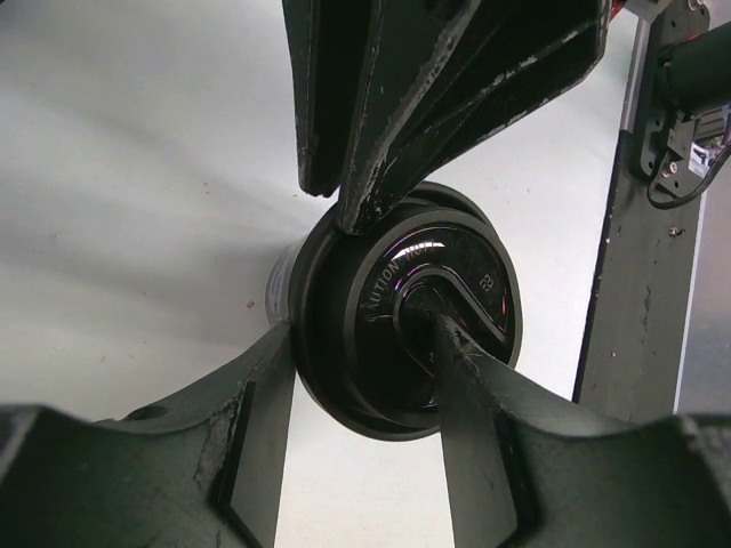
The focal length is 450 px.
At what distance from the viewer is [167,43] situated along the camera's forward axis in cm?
20.6

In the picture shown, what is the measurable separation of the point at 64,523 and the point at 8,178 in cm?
19.0

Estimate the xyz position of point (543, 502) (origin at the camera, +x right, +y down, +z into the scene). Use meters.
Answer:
(0.023, 0.030, 0.059)

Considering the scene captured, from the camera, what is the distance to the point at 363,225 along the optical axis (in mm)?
128

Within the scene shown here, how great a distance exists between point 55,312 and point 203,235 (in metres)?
0.068

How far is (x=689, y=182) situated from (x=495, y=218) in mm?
227

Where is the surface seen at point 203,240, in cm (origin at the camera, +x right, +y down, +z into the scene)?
(-7.8, -1.8, 21.1)

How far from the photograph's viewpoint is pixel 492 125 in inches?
4.66

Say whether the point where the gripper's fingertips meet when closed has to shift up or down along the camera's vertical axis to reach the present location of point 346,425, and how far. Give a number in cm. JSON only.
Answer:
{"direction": "down", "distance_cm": 3.0}

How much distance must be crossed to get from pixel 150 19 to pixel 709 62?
0.399 meters

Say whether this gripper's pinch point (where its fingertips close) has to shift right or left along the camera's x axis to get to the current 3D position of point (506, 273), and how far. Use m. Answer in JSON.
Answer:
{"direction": "right", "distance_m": 0.050}

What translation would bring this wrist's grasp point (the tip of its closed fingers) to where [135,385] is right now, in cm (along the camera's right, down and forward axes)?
(-10.1, 3.0, 4.6)

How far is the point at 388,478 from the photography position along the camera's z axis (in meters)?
0.253

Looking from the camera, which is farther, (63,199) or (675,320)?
(675,320)

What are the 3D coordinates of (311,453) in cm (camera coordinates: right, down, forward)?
(-3.0, 9.2, 23.2)

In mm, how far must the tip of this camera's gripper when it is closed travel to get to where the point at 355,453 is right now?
123

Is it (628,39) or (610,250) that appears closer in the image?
(610,250)

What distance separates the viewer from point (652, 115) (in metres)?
0.368

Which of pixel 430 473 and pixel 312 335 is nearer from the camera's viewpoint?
pixel 312 335

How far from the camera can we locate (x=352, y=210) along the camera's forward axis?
0.118 m

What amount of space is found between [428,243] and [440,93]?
0.168 feet

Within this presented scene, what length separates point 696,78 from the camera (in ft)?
1.170

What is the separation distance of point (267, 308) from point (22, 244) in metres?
0.104

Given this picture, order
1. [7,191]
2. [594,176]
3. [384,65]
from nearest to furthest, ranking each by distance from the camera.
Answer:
[384,65] → [7,191] → [594,176]

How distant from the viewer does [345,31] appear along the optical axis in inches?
3.87

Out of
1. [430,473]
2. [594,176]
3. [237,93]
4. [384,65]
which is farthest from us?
[594,176]

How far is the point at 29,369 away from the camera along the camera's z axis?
0.178 m
